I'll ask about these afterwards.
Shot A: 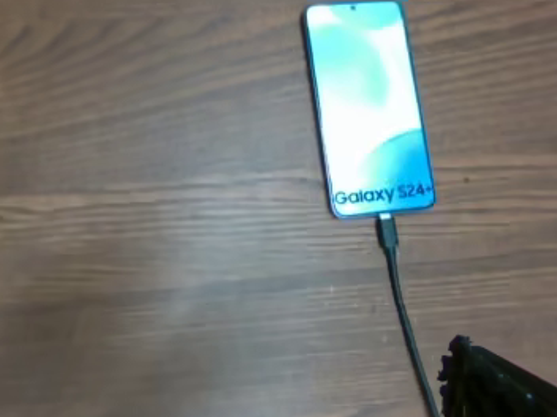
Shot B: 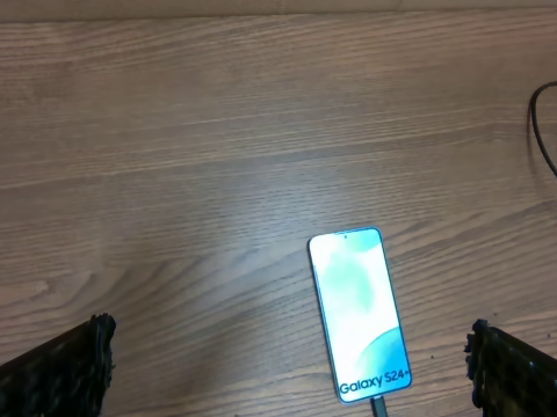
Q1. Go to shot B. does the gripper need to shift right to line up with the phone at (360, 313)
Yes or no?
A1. Yes

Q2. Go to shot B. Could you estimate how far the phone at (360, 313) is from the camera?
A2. About 363 mm.

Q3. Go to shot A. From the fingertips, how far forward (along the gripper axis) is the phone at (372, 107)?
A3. Approx. 280 mm.

